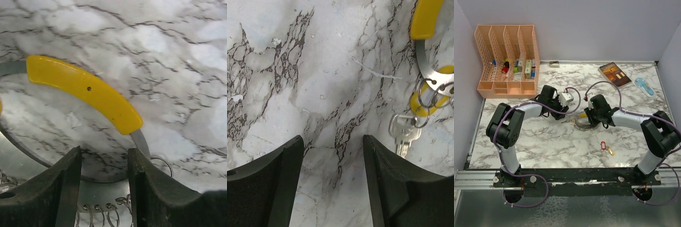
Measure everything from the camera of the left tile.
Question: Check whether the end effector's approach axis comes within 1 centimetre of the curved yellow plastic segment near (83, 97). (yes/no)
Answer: no

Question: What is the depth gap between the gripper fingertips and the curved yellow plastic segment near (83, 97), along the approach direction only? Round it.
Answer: 2 centimetres

